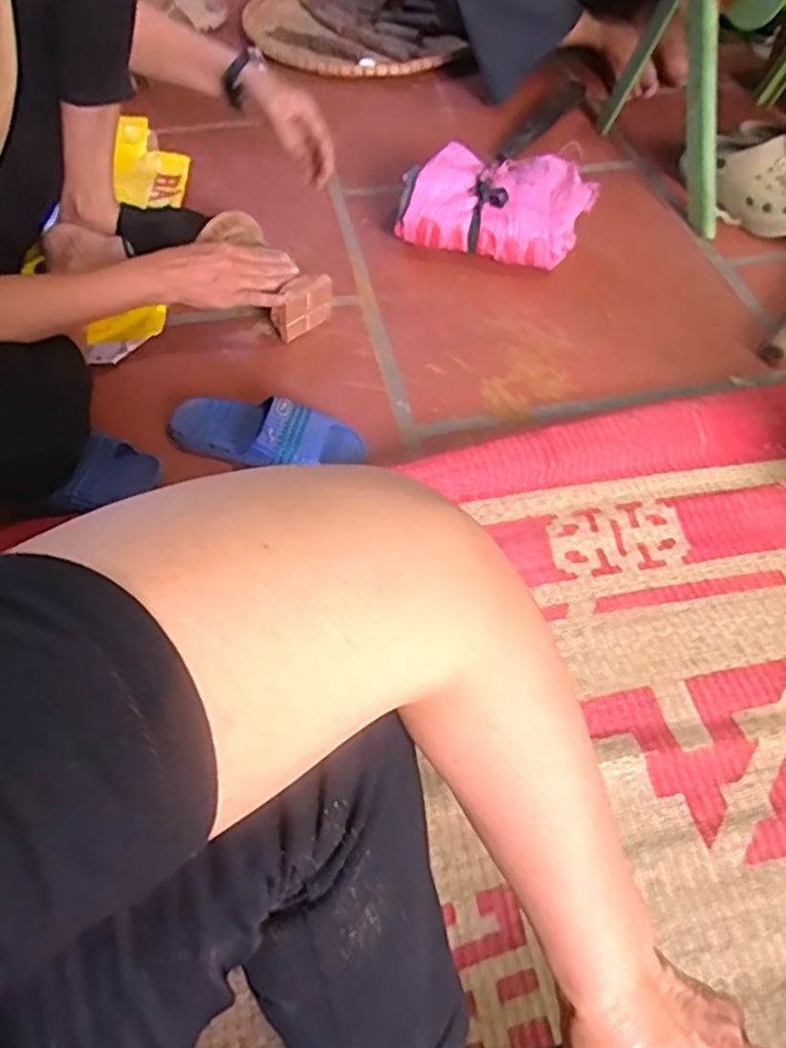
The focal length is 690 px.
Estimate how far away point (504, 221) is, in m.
0.897
